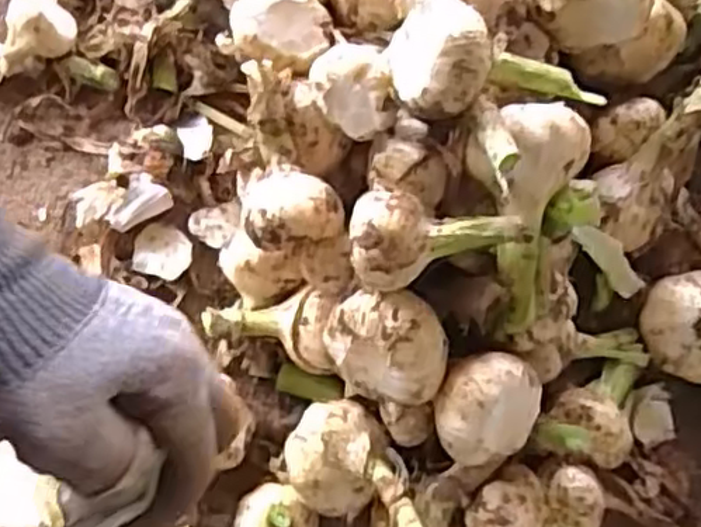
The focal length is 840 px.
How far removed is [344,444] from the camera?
431 mm

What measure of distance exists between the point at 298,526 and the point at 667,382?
22.5cm

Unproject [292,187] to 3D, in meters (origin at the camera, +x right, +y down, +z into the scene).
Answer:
(-0.028, -0.037, 0.405)

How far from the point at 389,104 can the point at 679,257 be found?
0.728 ft

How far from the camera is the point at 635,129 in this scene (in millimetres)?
484

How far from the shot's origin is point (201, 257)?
0.502m

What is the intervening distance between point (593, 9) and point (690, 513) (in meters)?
0.280

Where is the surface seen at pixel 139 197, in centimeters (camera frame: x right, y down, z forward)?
(-12.5, -3.9, 49.4)

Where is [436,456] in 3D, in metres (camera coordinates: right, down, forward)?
(0.045, 0.101, 0.456)

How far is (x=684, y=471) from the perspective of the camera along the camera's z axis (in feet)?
1.584

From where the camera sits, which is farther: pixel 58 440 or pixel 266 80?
pixel 266 80

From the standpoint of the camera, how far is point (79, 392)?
0.921 feet

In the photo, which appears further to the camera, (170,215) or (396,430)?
(170,215)

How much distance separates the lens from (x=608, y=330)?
0.503 meters

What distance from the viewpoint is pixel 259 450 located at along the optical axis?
0.475m

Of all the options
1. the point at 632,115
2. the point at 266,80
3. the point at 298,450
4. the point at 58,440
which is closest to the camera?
the point at 58,440

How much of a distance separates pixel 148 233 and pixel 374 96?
0.591ft

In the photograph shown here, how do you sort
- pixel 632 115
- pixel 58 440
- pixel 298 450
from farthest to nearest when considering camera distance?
pixel 632 115 → pixel 298 450 → pixel 58 440

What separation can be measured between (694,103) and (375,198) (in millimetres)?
194

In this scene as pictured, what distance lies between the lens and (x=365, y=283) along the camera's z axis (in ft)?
1.282

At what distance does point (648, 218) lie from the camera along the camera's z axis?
479mm

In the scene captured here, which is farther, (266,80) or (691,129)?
(691,129)
